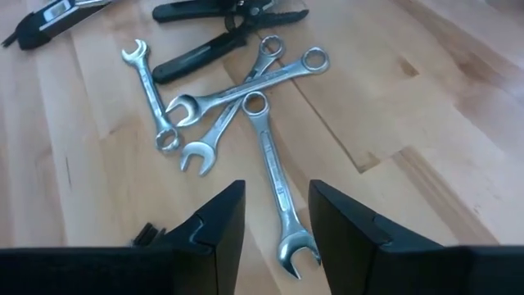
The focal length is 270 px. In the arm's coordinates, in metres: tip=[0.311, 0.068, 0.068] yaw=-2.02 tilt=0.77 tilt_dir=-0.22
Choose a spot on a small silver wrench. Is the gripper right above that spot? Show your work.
Small silver wrench: at (297, 240)
Spot straight below the gripper: (301, 217)
Error right in the picture ≈ -0.004 m
Error up in the picture ≈ -0.015 m
Picture right, in the arm's axes = (cos(yaw), sin(yaw)) = (cos(-2.02), sin(-2.02)) = (-0.434, -0.901)
Picture up, in the arm's axes = (-sin(yaw), cos(yaw)) = (0.901, -0.434)
Move = error right × picture right + error up × picture up = -0.004 × (-0.434, -0.901) + (-0.015) × (0.901, -0.434) = (-0.012, 0.010) m
Goal = tip + move = (0.311, 0.068) + (-0.012, 0.010) = (0.299, 0.078) m
Distance to move = √((-0.012)² + 0.010²) = 0.016 m
Lined up (within 0.02 m)? 0.016 < 0.02, so yes
